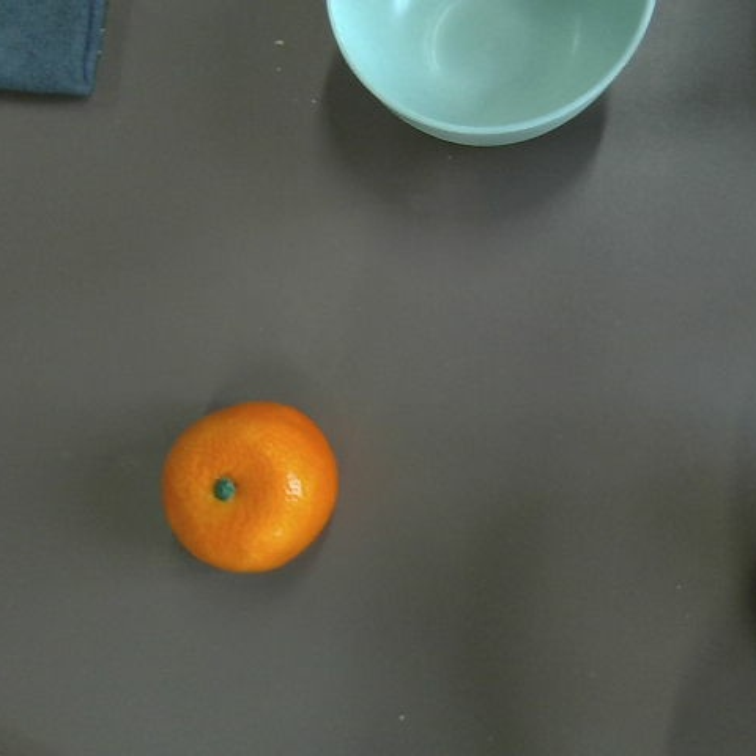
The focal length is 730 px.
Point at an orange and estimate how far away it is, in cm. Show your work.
Location: (251, 481)
Endpoints: (163, 486), (337, 486)
Apparent span = 337 - 163 = 174 px
Actual span ≈ 7.1 cm
Depth = focal length · actual span / apparent span = 730 · 7.1 / 174 = 29.8 cm
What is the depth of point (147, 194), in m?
0.362
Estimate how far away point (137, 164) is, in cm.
36.4
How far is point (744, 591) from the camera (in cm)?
31.7
